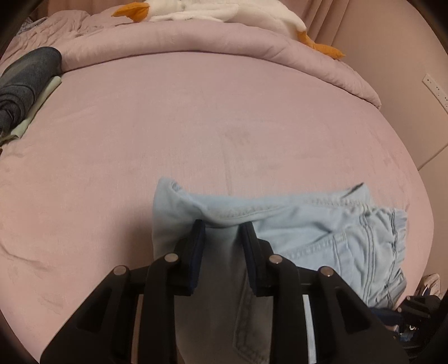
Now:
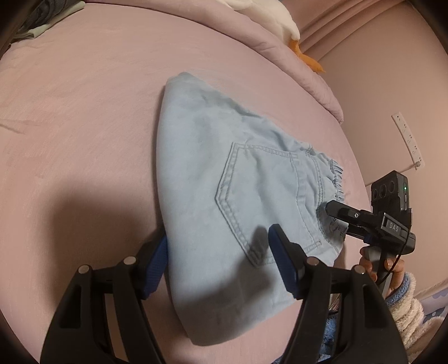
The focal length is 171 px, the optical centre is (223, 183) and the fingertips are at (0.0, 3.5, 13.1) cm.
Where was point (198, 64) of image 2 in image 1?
[195, 120]
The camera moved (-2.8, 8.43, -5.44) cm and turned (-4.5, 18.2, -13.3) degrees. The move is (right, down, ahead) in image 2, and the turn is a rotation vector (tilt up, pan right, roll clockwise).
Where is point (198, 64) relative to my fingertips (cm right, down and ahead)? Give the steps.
Same point in image 1: (195, 120)
Lens distortion: too large to triangulate
Depth by eye ≈ 20.9 cm
Right of the camera ≈ -3.8 cm
Down from the camera ≈ -17.7 cm
Offset = (right, down, depth) - fingertips = (-3.8, -17.7, 20.9) - (0.0, 3.5, 13.1) = (-3.8, -21.2, 7.8) cm
If I closed now, would that point be between the fingertips? no
